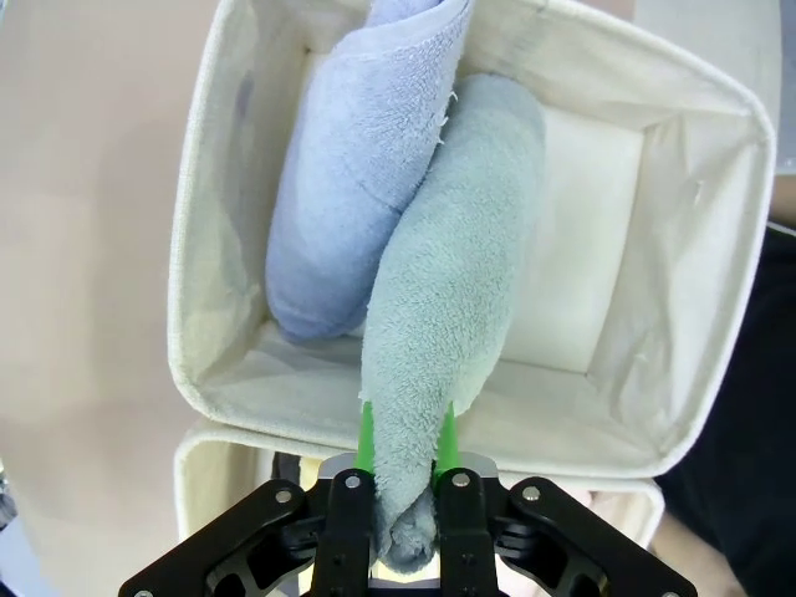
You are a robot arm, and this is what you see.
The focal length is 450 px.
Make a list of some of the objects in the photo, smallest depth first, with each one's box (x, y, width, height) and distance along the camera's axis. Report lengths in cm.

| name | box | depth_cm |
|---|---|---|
| blue rolled towel | [361, 75, 184, 497] | 14.5 |
| blue rolled towel | [266, 0, 207, 342] | 16.5 |
| white fabric storage basket | [174, 420, 490, 127] | 25.8 |
| white fabric storage basket | [169, 0, 606, 478] | 28.0 |

